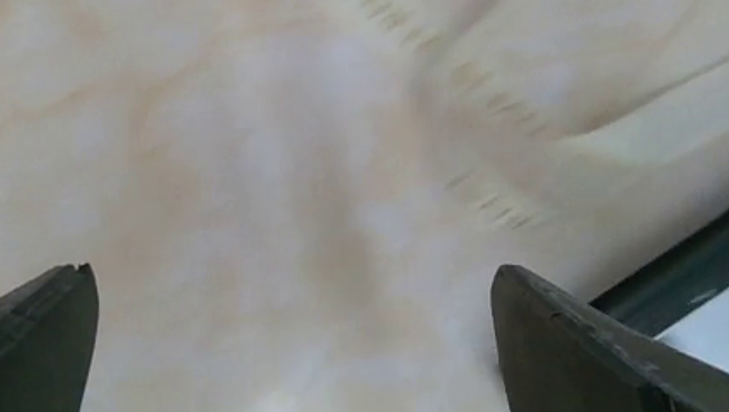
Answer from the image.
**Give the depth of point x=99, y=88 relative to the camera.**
0.312 m

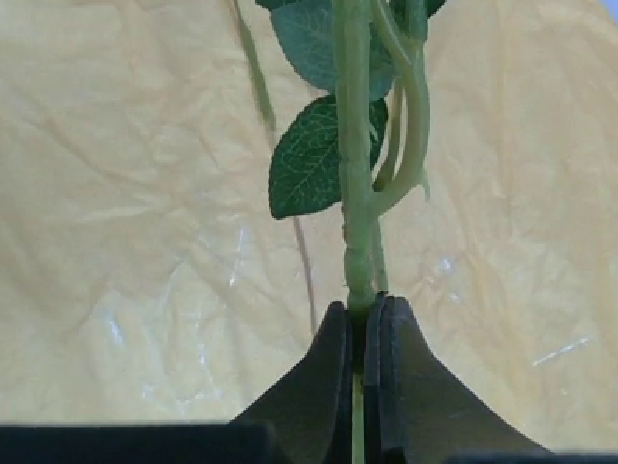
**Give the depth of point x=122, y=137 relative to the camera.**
0.310 m

